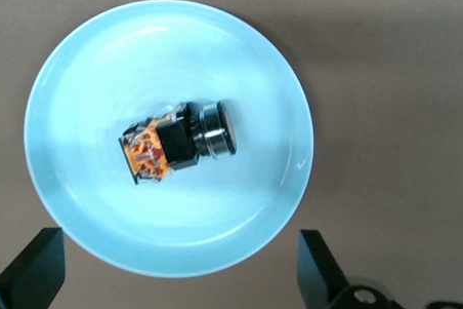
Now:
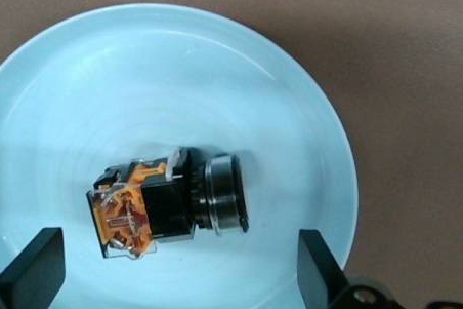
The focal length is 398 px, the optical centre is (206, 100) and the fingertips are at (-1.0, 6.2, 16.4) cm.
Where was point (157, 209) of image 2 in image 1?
[169, 143]
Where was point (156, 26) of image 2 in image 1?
[153, 16]
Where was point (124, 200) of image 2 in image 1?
[145, 141]
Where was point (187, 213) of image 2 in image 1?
[190, 144]
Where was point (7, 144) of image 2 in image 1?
[57, 116]
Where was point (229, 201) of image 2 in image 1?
[218, 133]
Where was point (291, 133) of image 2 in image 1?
[264, 88]
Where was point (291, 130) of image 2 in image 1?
[263, 86]
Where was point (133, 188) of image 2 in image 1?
[150, 130]
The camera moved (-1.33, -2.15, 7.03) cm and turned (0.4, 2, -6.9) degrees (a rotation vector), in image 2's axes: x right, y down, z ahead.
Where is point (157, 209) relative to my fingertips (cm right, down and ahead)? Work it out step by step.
Match in image 1: (169, 143)
Lens distortion: small
Without the rotation = (169, 143) rotated by (-0.4, -2, 6.9) degrees = (150, 140)
Shift in y = 140 - 209 = -69 px
Pixels from centre = 140 - 100 = 40 px
Depth = (focal length * move down - pixels from centre * move ahead) / shift = (398 * (-2.15) - 40 * 7.03) / (-69) = (-855.7 - 281.2) / (-69) = -1136.9 / (-69) = 16.5 cm
Right of the camera = (x - centre x) * depth / focal length = (157 - 206) * 16.5 / 398 = -2.0 cm
Down from the camera = (y - centre y) * depth / focal length = (209 - 100) * 16.5 / 398 = 4.5 cm
From the fingertips = (right, down, depth) - fingertips = (-2.0, 4.5, 16.5) - (-1.0, 6.2, 16.4) = (-1.0, -1.7, 0.1) cm
Would closing now pinch that exact spot? maybe
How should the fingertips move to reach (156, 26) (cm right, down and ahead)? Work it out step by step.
Match in image 1: (153, 16)
Lens distortion: small
Without the rotation = (153, 16) rotated by (-0.4, -2, 6.9) degrees = (149, 12)
Shift in y = 12 - 26 = -14 px
Pixels from centre = 12 - 100 = -88 px
Depth = (focal length * move down - pixels from centre * move ahead) / shift = (398 * (-2.15) - (-88) * 7.03) / (-14) = (-855.7 - (-618.64)) / (-14) = -237.06 / (-14) = 16.9 cm
Right of the camera = (x - centre x) * depth / focal length = (156 - 206) * 16.9 / 398 = -2.1 cm
Down from the camera = (y - centre y) * depth / focal length = (26 - 100) * 16.9 / 398 = -3.1 cm
From the fingertips = (right, down, depth) - fingertips = (-2.1, -3.1, 16.9) - (-1.0, 6.2, 16.4) = (-1.1, -9.3, 0.5) cm
Would closing now pinch that exact spot? no
